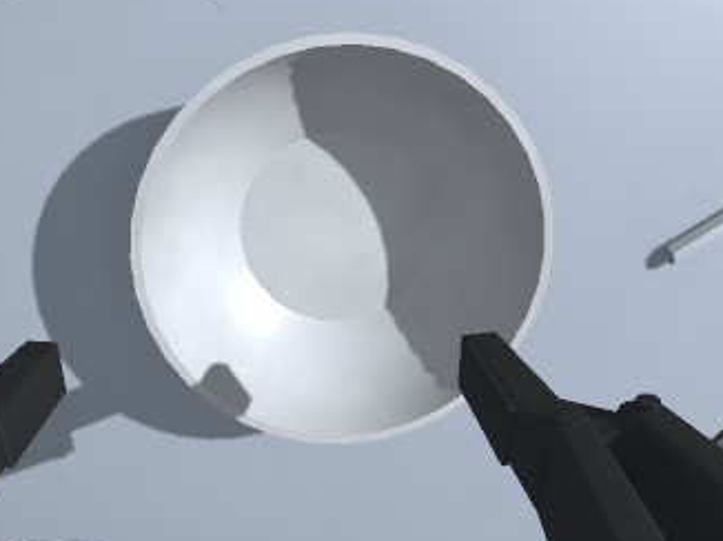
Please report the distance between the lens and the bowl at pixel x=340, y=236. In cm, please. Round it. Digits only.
19
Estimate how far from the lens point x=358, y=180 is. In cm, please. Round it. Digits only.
18
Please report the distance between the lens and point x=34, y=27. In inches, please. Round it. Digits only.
6
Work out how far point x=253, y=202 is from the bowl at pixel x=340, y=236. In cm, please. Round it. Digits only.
3
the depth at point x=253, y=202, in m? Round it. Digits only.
0.18
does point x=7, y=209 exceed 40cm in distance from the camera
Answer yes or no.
No
